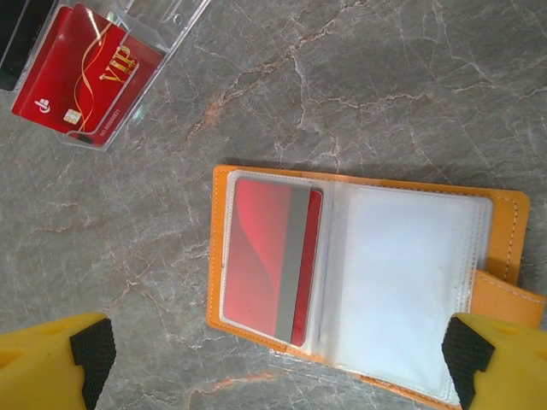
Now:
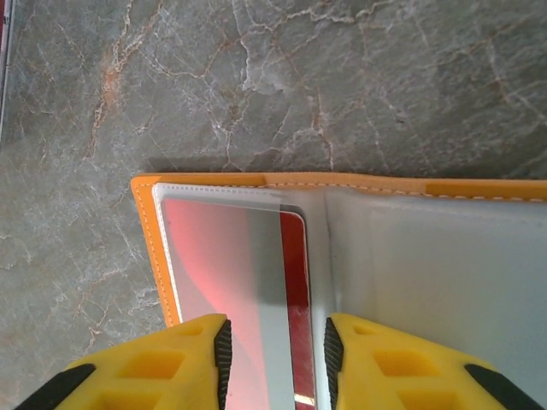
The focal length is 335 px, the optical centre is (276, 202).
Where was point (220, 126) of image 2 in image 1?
[279, 145]
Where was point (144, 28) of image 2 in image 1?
[245, 87]
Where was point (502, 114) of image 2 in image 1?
[414, 157]
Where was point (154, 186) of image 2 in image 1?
[231, 172]
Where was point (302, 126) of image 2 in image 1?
[325, 151]
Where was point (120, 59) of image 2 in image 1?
[224, 99]
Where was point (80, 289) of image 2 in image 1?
[131, 247]
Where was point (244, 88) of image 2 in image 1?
[297, 127]
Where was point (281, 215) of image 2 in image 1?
[311, 192]
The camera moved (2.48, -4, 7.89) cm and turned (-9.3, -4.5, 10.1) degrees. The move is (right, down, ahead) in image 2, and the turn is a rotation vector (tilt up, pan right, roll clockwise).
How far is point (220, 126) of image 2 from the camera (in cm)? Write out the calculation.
In image 1: (279, 145)
Lens distortion: small
Without the rotation = (279, 145) rotated by (9.3, 4.5, -10.1) degrees = (291, 85)
Parallax in x = 291 - 220 = 71 px
Pixels from centre = 291 - 276 = 15 px
Depth = (focal length · move right - pixels from centre · move ahead) / parallax = (335 · 2.48 - 15 · 7.89) / 71 = (830.8 - 118.35) / 71 = 712.45 / 71 = 10.0 cm
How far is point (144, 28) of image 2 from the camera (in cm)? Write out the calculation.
In image 1: (245, 87)
Lens distortion: small
Without the rotation = (245, 87) rotated by (9.3, 4.5, -10.1) degrees = (244, 29)
Parallax in x = 244 - 144 = 100 px
Pixels from centre = 244 - 276 = -32 px
Depth = (focal length · move right - pixels from centre · move ahead) / parallax = (335 · 2.48 - (-32) · 7.89) / 100 = (830.8 - (-252.48)) / 100 = 1083.28 / 100 = 10.8 cm
